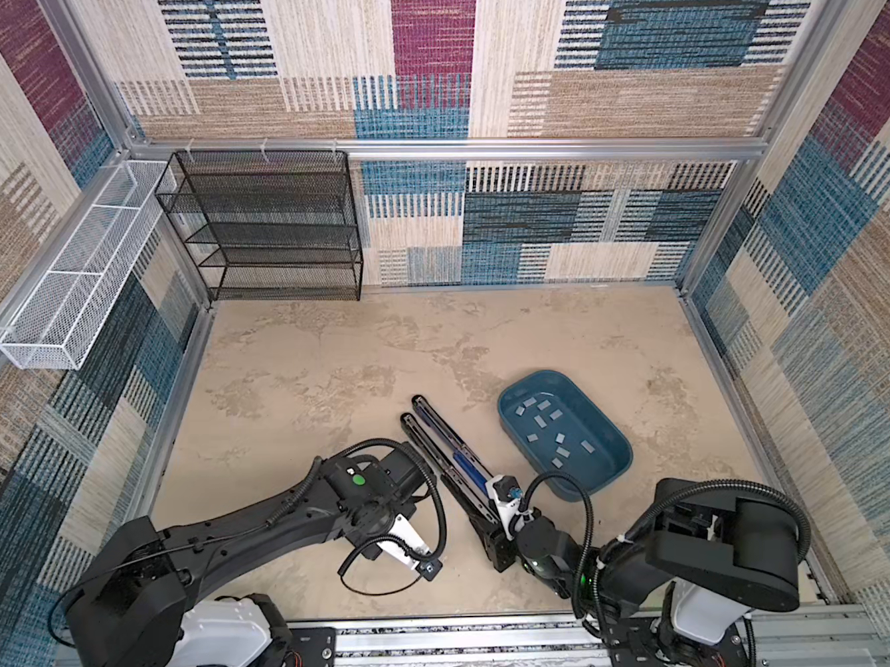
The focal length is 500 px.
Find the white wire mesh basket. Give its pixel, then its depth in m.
(50, 329), 0.712 m
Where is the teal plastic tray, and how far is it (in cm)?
(558, 425), 99.3 cm
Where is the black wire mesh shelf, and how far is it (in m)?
(259, 225), 1.123 m
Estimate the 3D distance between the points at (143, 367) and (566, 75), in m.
0.973
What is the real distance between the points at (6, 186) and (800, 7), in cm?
122.2
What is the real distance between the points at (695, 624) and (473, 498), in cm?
36.8
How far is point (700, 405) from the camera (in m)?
1.025
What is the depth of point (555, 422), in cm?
99.5
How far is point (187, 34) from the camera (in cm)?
81.2
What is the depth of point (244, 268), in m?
1.206
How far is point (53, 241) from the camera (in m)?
0.763
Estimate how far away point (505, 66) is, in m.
0.867
